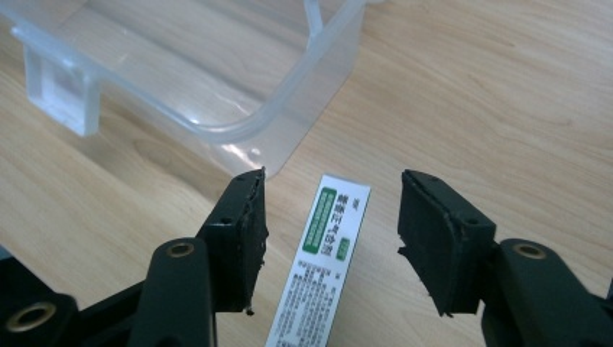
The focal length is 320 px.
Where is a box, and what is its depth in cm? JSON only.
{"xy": [226, 68], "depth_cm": 31.8}
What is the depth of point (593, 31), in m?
0.318
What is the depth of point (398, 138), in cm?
28.3
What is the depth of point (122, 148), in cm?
29.0
